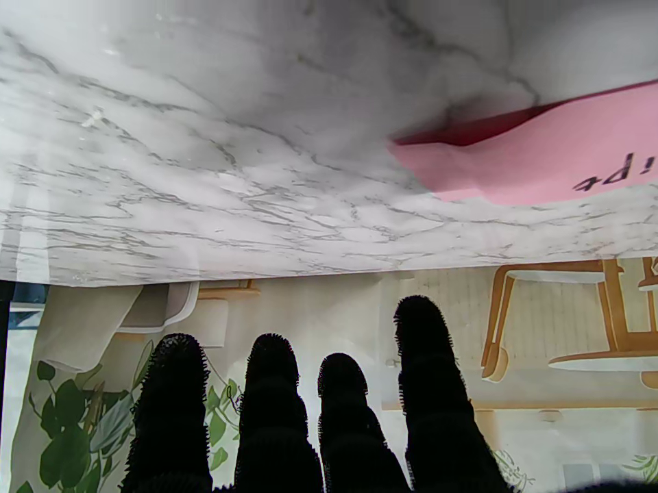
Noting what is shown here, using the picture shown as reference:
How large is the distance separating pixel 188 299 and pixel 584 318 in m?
0.55

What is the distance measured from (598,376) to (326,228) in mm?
460

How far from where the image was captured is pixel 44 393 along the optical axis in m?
0.58

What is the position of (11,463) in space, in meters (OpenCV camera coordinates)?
(-0.454, 0.313, 0.564)

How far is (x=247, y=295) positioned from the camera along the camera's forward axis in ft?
1.74

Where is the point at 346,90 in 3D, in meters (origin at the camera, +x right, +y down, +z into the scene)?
(0.005, -0.042, 0.100)

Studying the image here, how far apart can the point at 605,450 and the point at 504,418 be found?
129 mm

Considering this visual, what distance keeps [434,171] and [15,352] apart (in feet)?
6.15

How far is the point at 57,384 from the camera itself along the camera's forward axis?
583 millimetres

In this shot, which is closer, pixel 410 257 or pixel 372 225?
pixel 372 225

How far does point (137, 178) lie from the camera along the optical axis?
0.17m

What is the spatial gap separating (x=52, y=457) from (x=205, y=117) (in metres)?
0.65

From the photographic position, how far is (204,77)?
0.318ft

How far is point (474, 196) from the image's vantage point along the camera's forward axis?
0.18 metres

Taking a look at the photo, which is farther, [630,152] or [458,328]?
[458,328]

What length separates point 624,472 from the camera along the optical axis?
0.43 m

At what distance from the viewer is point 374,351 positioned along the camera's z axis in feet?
1.68

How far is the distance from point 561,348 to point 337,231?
0.41m

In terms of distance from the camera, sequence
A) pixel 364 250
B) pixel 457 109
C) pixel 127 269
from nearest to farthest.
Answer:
pixel 457 109 < pixel 364 250 < pixel 127 269

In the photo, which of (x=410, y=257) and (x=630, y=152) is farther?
(x=410, y=257)

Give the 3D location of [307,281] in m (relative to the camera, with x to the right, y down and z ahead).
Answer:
(-0.028, 0.047, 0.515)

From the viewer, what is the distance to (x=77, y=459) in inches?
21.20

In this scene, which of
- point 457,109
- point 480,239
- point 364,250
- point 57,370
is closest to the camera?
point 457,109
